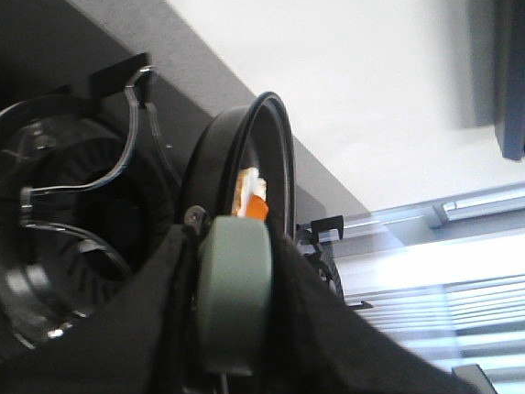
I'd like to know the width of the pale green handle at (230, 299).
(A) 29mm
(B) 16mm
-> (B) 16mm
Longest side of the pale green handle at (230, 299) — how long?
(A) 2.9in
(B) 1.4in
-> (B) 1.4in
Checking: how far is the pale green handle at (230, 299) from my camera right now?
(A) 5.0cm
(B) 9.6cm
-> (B) 9.6cm
